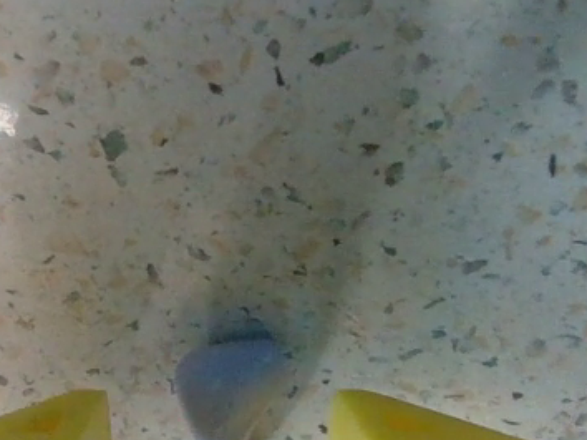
How much distance separates the camera from the spot at column 231, row 409?
The spot at column 231, row 409 sits about 9.2 centimeters away.
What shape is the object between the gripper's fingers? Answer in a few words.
Tapered with rounded corners
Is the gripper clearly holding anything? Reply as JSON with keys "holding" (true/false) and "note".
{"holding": false, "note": "The fingers are open, with an object between them and visible gaps on both sides."}
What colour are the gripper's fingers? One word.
Yellow
